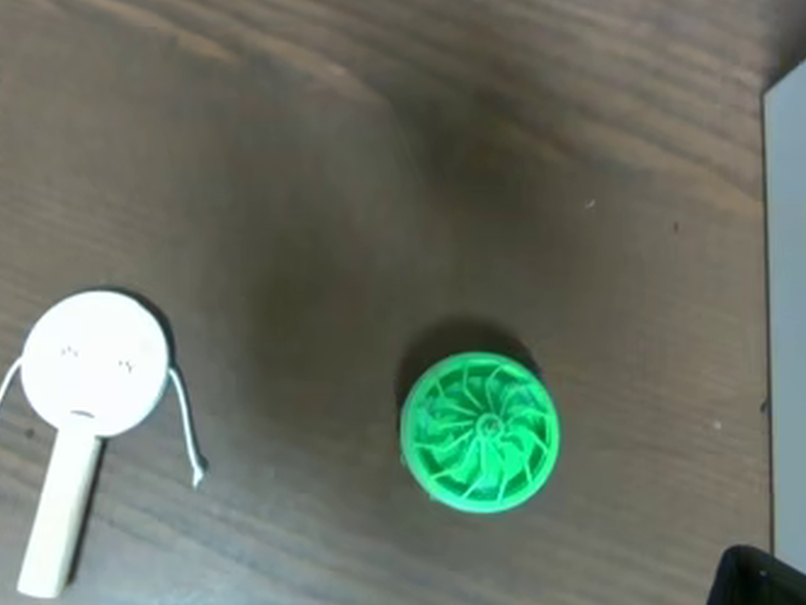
**If the camera had to face away from the white rattle, which way would it rotate, right or left?**
right

**In a mirror-image copy of this picture, where would the white rattle be relative to the green ribbed disc: left or right?**
right

